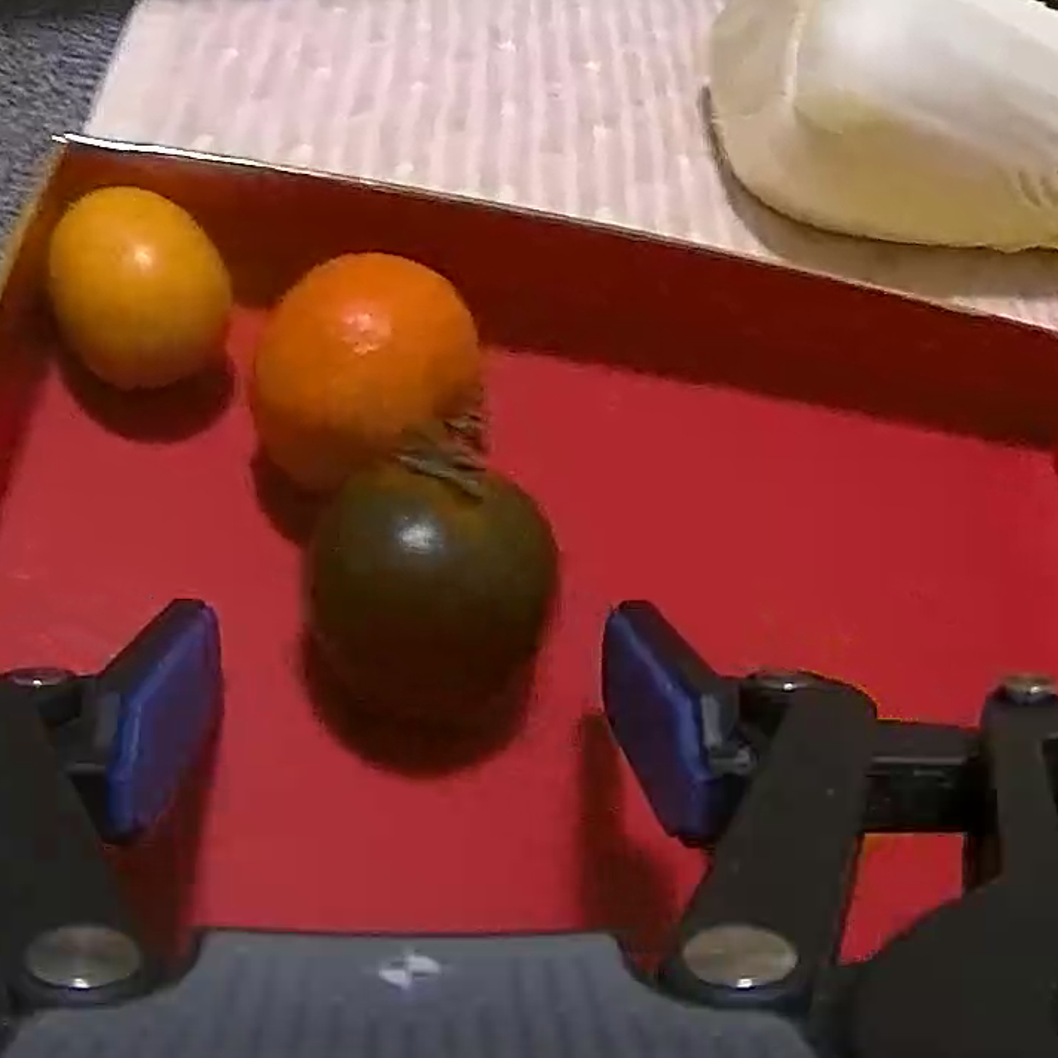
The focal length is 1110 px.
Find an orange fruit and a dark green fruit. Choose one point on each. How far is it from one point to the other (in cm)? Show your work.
Orange fruit: pixel (369, 349), depth ≈ 17.4 cm
Dark green fruit: pixel (427, 557), depth ≈ 15.4 cm
Difference across the image ≈ 3.1 cm
Depth difference = 17.4 - 15.4 = 2.0 cm
Distance = √(difference across the image² + depth difference²) = √(3.1² + 2.0²) = 3.7 cm
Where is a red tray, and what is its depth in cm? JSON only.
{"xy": [898, 497], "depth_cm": 22.4}
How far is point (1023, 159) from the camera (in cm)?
25.0
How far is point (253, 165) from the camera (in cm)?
20.0
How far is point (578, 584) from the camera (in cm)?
19.6
